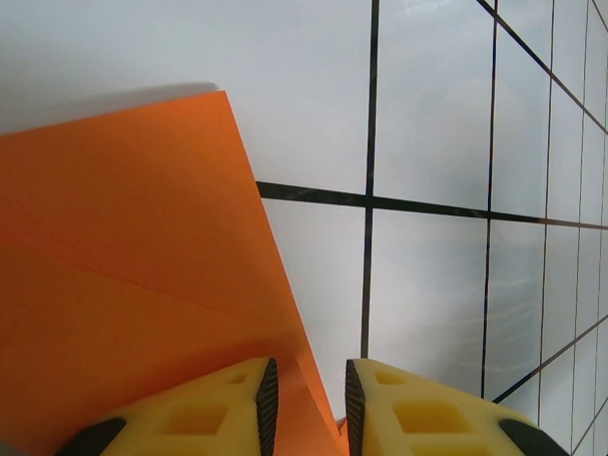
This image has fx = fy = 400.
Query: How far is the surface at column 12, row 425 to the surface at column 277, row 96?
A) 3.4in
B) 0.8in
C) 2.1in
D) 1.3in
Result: A
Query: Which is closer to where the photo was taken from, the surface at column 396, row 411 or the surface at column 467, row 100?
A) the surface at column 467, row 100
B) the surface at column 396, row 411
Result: B
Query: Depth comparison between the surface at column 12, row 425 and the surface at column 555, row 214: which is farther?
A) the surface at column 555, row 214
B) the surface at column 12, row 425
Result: A
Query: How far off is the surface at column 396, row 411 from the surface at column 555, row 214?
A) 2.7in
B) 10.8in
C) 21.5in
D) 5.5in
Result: B
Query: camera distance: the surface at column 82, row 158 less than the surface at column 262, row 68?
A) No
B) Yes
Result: B
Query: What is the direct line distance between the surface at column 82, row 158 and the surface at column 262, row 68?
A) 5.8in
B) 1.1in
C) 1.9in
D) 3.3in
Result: C
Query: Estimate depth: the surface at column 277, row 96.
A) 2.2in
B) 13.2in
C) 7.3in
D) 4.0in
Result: D
